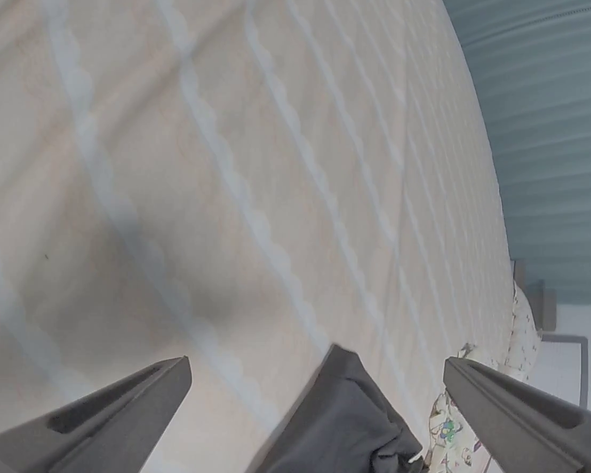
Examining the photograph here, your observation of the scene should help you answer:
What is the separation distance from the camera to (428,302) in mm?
396

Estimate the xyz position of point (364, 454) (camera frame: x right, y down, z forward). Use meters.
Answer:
(0.071, 0.235, 0.247)

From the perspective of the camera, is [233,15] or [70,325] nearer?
[70,325]

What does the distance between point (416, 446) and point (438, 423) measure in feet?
0.37

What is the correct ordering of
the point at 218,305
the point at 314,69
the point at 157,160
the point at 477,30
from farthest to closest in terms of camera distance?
the point at 477,30
the point at 314,69
the point at 218,305
the point at 157,160

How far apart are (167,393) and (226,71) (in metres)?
0.20

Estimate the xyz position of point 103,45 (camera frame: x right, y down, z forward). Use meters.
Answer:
(-0.115, -0.111, 0.123)

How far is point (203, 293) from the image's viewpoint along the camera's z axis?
0.548ft

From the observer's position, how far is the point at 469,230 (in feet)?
1.94

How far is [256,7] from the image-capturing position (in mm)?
198

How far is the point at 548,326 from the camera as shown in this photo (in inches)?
48.76

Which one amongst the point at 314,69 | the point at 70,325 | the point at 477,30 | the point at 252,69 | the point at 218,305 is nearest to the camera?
the point at 70,325

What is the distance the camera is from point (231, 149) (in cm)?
18.4

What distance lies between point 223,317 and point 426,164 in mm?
395

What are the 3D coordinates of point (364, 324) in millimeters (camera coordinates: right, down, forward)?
(72, 93, 278)

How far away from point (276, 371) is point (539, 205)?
1715 millimetres

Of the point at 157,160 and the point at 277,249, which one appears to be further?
the point at 277,249

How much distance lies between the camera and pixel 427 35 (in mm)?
527

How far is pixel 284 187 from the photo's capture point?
0.21 metres

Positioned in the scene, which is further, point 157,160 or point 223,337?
point 223,337

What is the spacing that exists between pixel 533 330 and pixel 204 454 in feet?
5.55

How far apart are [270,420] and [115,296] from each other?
0.15 m

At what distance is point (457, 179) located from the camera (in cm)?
54.1
